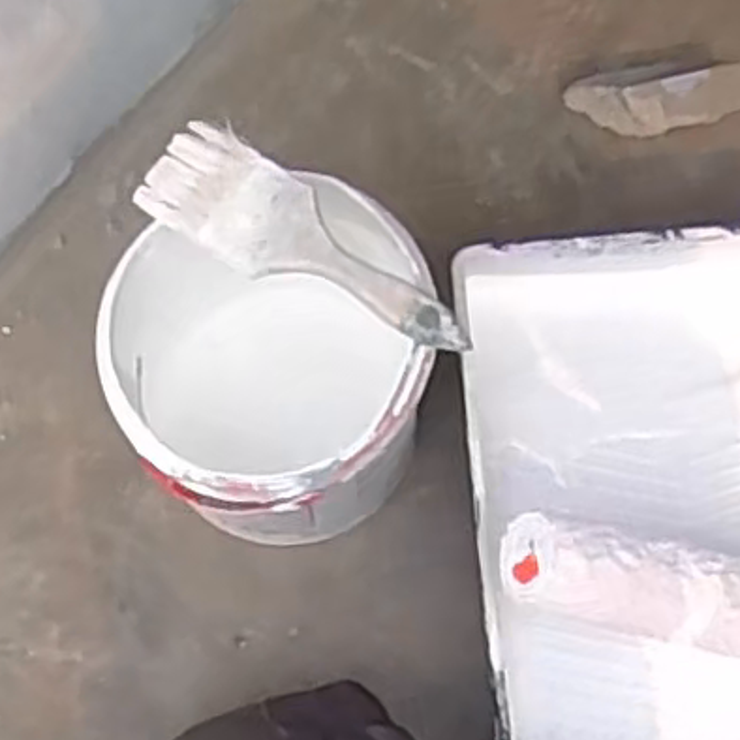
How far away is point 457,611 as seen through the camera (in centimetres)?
71.5

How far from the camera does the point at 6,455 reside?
753 millimetres

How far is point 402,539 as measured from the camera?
2.382ft

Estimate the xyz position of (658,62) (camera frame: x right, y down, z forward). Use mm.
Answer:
(211, -225, 836)

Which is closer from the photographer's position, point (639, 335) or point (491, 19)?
point (639, 335)

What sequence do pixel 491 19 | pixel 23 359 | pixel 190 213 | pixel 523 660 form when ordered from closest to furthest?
1. pixel 190 213
2. pixel 523 660
3. pixel 23 359
4. pixel 491 19

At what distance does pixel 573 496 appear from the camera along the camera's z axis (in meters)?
0.73

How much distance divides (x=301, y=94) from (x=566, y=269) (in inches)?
10.32

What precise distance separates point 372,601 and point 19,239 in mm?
357

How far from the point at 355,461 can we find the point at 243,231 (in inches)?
5.29

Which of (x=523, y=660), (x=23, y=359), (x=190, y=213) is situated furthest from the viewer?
(x=23, y=359)

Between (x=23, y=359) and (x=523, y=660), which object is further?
(x=23, y=359)

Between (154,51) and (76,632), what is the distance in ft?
1.33

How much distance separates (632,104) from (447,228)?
0.15 m

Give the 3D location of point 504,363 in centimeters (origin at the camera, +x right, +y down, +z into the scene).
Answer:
(8.6, -0.4, 73.0)

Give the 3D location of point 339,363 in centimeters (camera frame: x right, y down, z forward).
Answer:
(-2.1, -0.4, 74.3)

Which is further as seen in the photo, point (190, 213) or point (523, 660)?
point (523, 660)

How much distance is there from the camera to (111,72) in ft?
2.50

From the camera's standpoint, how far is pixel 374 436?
57.9 cm

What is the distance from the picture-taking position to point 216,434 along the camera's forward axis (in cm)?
74.8

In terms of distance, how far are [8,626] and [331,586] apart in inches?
8.20

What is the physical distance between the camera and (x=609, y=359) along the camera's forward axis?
0.74 meters

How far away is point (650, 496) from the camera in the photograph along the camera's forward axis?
724 millimetres
